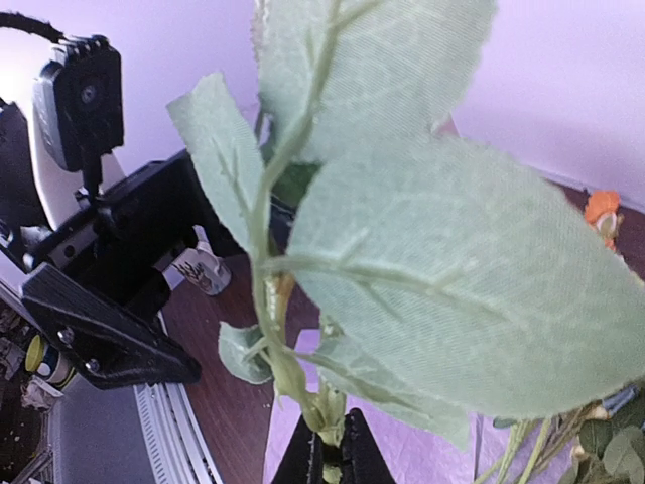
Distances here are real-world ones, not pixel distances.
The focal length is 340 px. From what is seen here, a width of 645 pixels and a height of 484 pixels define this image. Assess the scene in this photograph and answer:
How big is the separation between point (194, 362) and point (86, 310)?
0.043 meters

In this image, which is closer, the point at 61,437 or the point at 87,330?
the point at 87,330

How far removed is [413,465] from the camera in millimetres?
311

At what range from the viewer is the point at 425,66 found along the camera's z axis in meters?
0.052

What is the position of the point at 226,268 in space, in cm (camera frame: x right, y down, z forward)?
(-21.6, 6.2, 70.7)

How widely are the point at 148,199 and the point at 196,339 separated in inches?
21.56

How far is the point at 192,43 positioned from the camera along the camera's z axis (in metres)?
0.666

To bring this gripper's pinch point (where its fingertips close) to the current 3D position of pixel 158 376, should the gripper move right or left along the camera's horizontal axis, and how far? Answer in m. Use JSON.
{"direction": "left", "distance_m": 0.064}

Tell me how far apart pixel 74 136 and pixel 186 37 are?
72.2 cm

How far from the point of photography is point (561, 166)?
0.488 metres

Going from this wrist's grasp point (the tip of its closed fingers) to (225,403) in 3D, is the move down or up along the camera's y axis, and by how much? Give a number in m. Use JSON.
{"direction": "down", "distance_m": 0.207}

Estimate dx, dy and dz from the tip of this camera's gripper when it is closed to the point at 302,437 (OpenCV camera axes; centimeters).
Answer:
(-0.8, -0.6, -1.8)

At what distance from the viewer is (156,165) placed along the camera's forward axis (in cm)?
16.5

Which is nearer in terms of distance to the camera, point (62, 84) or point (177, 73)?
point (62, 84)

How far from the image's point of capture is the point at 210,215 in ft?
0.599

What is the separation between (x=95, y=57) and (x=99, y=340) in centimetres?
11.6

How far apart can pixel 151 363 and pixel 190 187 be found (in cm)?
10.3

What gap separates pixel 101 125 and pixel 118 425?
692mm

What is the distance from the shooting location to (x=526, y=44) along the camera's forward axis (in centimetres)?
39.1

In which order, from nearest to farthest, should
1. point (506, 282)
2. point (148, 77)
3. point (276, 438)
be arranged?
point (506, 282)
point (276, 438)
point (148, 77)

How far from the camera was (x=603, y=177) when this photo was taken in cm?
42.3

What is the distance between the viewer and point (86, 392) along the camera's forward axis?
2.196ft

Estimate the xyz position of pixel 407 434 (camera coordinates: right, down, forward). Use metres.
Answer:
(0.091, 0.220, 0.338)

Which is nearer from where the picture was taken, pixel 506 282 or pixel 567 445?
pixel 506 282

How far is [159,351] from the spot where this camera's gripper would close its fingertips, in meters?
0.059

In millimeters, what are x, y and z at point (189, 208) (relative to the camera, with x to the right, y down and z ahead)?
(-79, -18, 185)

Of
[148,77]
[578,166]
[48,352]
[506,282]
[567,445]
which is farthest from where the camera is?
[48,352]
